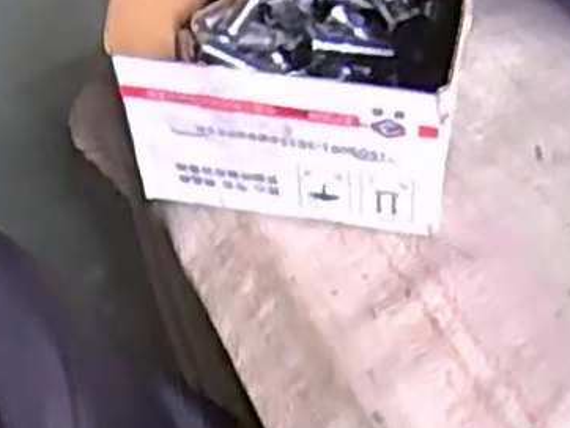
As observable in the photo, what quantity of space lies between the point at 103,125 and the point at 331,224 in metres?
0.193

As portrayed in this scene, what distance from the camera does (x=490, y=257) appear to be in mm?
432

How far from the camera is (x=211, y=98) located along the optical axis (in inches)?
15.81

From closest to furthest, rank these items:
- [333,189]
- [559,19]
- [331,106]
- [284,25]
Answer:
[331,106]
[333,189]
[284,25]
[559,19]

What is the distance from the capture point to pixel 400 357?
40.4 cm

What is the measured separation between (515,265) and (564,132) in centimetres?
7.4

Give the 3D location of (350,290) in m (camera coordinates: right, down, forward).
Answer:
(0.026, 0.030, 0.425)

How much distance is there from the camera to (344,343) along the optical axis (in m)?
0.409

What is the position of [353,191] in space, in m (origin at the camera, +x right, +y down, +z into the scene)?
(0.027, -0.009, 0.426)

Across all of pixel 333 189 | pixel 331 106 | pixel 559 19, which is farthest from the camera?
pixel 559 19

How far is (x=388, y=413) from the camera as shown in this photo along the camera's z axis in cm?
39.0

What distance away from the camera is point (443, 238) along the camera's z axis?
438mm

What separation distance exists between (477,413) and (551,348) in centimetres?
4.0

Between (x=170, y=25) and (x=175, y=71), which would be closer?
(x=175, y=71)

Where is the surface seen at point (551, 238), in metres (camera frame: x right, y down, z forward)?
(0.108, 0.010, 0.436)

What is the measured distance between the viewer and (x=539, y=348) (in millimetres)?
405

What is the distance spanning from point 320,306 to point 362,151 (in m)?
0.063

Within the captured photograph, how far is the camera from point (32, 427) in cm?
31.3

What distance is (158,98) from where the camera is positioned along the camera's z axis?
409mm

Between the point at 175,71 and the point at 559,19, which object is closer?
the point at 175,71

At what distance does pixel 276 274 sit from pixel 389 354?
0.195 feet

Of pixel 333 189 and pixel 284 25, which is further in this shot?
pixel 284 25

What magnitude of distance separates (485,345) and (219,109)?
135 millimetres
